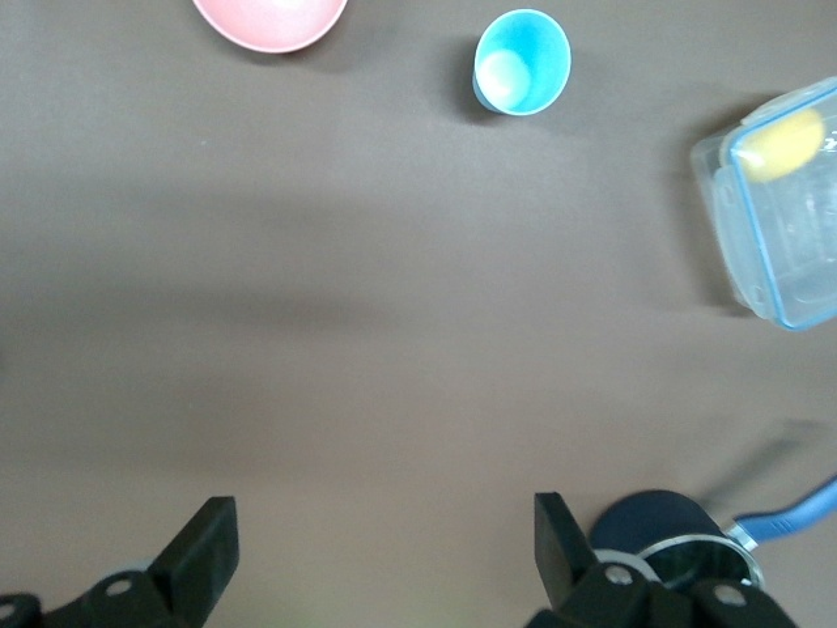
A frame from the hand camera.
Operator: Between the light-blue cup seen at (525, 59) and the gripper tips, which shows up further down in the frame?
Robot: The gripper tips.
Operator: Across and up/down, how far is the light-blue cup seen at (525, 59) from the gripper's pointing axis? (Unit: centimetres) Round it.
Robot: 11 centimetres right; 26 centimetres up.
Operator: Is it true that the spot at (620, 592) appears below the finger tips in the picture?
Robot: Yes.
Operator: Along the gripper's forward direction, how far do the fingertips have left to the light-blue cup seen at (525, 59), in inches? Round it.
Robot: 13 inches.
